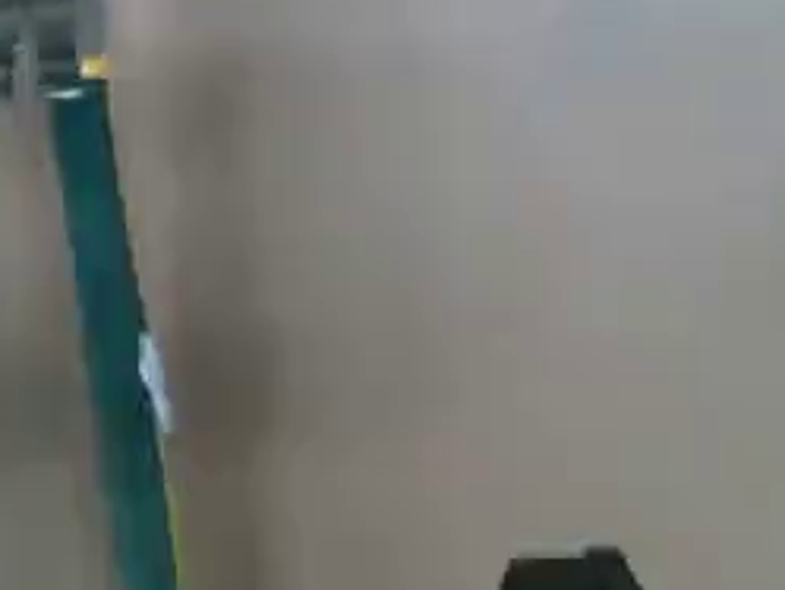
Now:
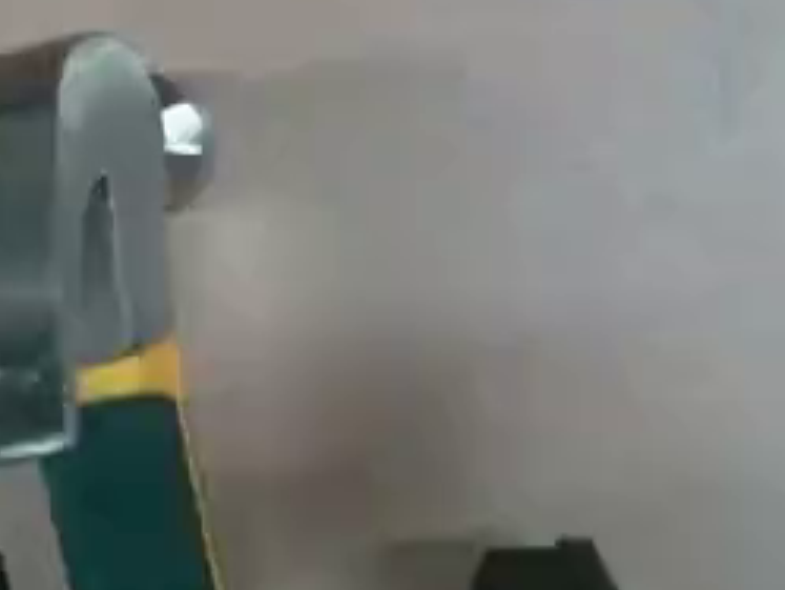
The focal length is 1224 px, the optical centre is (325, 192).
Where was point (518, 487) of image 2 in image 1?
[268, 141]
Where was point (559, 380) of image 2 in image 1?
[293, 90]
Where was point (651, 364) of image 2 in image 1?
[339, 87]
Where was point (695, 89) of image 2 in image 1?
out of view
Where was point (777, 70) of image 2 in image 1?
out of view
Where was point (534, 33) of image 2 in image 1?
out of view
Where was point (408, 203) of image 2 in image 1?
out of view
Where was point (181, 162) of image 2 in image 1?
out of view
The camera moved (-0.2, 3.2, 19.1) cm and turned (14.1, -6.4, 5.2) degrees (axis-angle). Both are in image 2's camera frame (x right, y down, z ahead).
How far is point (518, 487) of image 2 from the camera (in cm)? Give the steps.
In image 1: (268, 141)
Lens distortion: small
Corrected for the turn = (268, 141) rotated by (-14.1, 6.4, -5.2) degrees = (415, 445)
Disparity in x = 415 - 518 = -103 px
Pixels from centre = 415 - 325 = 90 px
Depth = (focal length * move right - pixels from centre * move ahead) / disparity = (1224 * (-0.2) - 90 * 19.1) / (-103) = (-244.8 - 1719) / (-103) = -1963.8 / (-103) = 19.1 cm
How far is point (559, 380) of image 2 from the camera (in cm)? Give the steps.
In image 1: (293, 90)
Lens distortion: small
Corrected for the turn = (293, 90) rotated by (-14.1, 6.4, -5.2) degrees = (435, 390)
Disparity in x = 435 - 559 = -124 px
Pixels from centre = 435 - 325 = 110 px
Depth = (focal length * move right - pixels from centre * move ahead) / disparity = (1224 * (-0.2) - 110 * 19.1) / (-124) = (-244.8 - 2101) / (-124) = -2345.8 / (-124) = 18.9 cm
